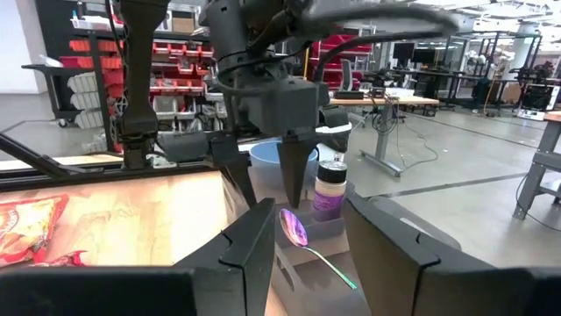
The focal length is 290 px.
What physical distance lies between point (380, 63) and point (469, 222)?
393.7cm

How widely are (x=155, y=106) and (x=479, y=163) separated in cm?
353.9

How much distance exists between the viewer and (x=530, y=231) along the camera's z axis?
6.671 feet

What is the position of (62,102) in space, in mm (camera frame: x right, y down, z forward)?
(-2479, -644, 3154)

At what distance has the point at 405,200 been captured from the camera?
2.40 meters

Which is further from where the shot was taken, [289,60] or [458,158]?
[458,158]

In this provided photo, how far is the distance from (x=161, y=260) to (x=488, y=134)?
5573 millimetres

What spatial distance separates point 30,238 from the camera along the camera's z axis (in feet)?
1.19

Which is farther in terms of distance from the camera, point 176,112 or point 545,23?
point 545,23

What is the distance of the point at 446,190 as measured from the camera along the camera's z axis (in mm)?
2611

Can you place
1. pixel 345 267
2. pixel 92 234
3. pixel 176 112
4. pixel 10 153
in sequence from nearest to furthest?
pixel 345 267
pixel 92 234
pixel 10 153
pixel 176 112

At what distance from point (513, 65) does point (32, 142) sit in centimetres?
760.6

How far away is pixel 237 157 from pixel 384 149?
306.9 centimetres

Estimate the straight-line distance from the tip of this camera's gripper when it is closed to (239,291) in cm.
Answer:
5.8

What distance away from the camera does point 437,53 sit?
5365 mm

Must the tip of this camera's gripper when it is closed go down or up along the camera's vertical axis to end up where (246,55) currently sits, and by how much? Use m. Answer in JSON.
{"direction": "up", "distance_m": 0.108}

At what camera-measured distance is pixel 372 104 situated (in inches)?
99.15

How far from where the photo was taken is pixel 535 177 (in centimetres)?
206.6

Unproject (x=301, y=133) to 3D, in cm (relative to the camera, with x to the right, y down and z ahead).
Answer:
(1.8, -2.4, 27.2)

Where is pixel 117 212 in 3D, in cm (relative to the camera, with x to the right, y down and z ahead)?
(-28.8, 9.3, 49.0)

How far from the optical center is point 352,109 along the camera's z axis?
4.91 m

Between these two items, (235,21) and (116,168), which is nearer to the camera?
(235,21)

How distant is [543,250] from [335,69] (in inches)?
147.67

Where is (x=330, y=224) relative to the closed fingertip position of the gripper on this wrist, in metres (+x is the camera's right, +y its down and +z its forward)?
(0.064, 0.083, 0.333)

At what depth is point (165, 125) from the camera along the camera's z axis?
2.13m

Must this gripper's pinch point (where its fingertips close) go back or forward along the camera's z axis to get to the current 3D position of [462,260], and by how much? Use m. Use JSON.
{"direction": "back", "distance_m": 0.049}

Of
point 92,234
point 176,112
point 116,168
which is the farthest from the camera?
point 176,112
